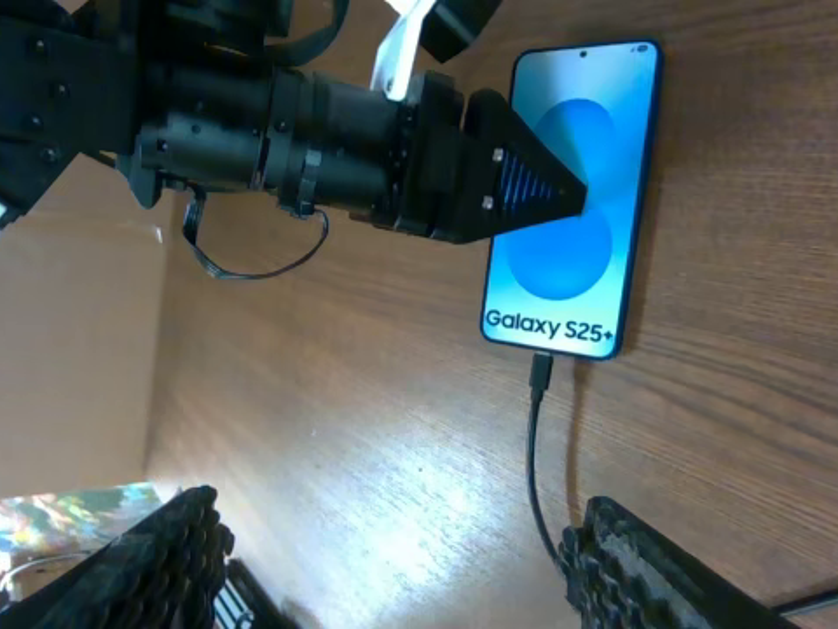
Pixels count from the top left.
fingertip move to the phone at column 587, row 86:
9.4 cm right, 5.6 cm up and 24.3 cm forward
